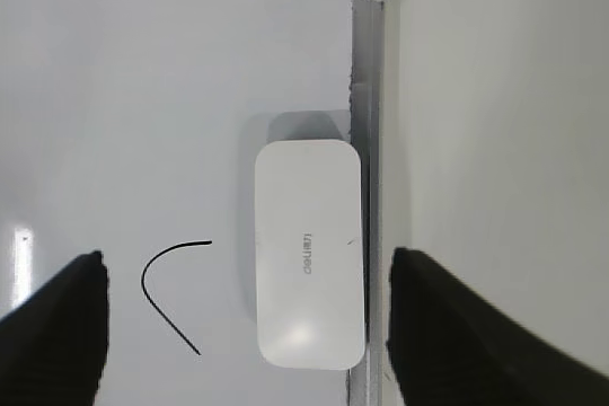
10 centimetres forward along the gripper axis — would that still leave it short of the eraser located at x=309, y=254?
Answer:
yes
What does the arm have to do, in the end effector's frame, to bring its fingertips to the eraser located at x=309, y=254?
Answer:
4.2 centimetres to the right; 11.3 centimetres down; 18.6 centimetres forward
